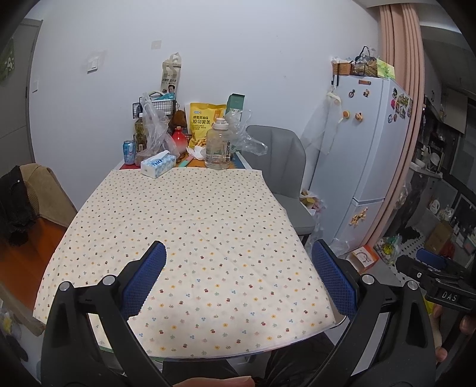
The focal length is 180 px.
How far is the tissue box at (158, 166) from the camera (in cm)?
69.4
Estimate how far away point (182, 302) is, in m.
0.284
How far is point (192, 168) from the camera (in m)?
0.774
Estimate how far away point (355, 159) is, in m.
1.046
